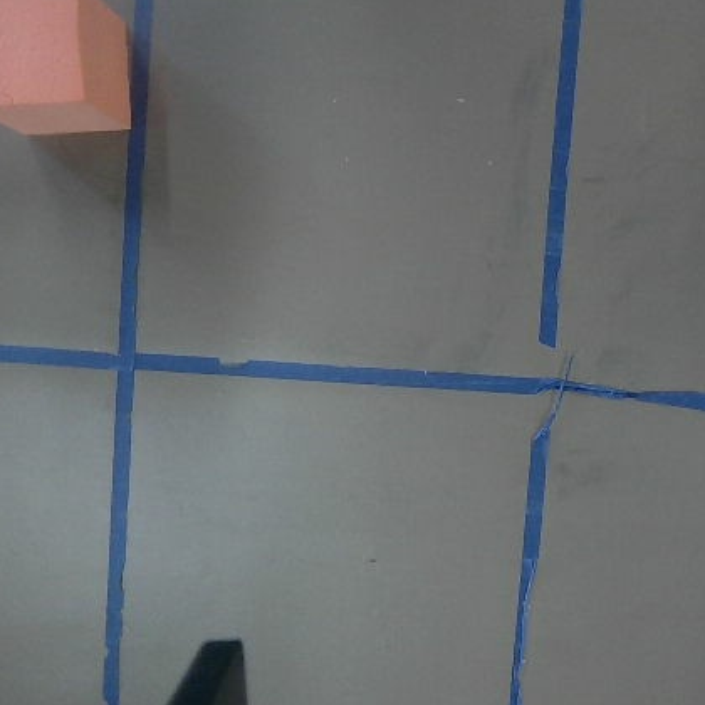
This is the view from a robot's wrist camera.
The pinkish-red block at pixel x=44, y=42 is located 37 centimetres from the end effector's fingertips.
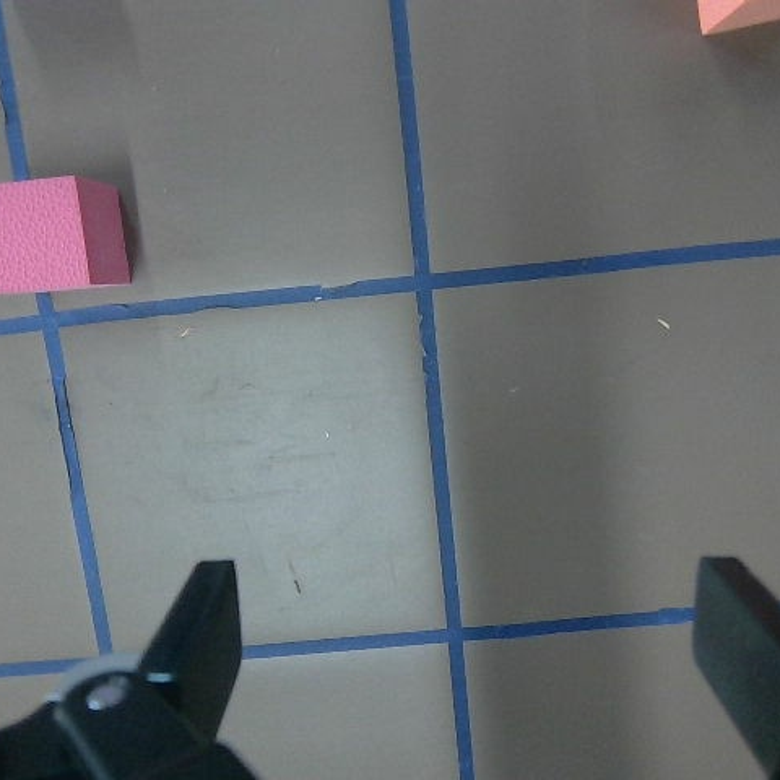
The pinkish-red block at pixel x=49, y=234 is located 35 centimetres from the end effector's fingertips.
